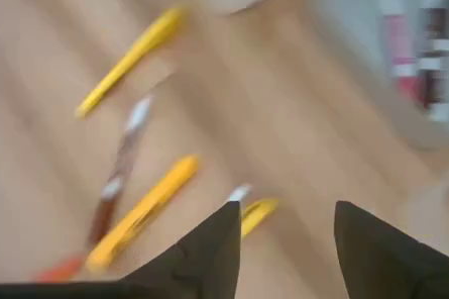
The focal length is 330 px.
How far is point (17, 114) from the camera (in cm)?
30.7
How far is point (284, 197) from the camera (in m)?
0.28
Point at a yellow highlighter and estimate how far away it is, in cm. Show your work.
Location: (164, 26)
Endpoints: (76, 114), (182, 9)
Apparent size = √((182 − 76)² + (114 − 9)²) = 149 px
Actual size ≈ 14.1 cm
Depth = focal length × actual size ÷ apparent size = 330 × 14.1 ÷ 149 = 31.2 cm
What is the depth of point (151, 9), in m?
0.32
